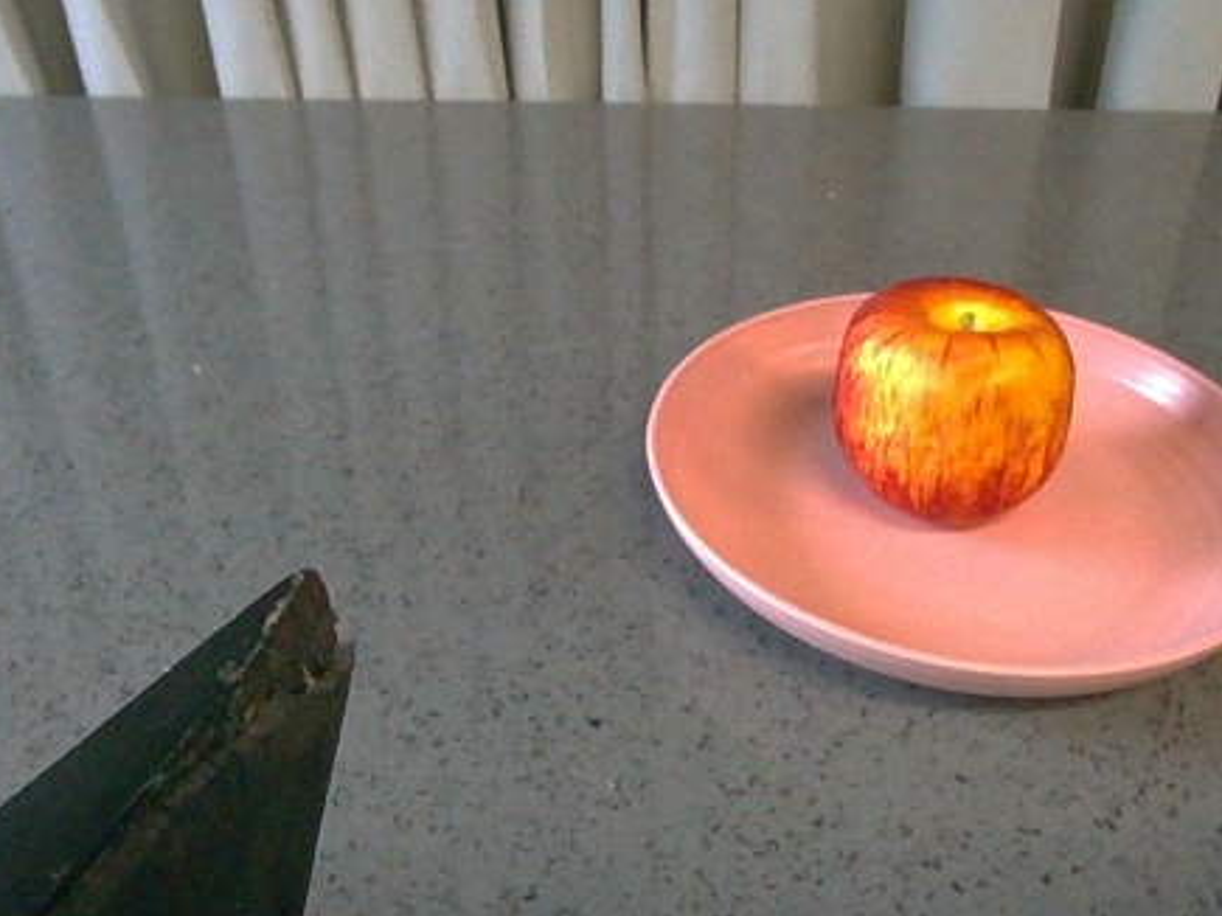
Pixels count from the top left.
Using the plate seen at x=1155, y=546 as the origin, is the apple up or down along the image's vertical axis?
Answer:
up
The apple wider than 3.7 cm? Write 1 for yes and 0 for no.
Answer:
1
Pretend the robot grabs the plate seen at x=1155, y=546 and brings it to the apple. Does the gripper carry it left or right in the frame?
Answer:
left
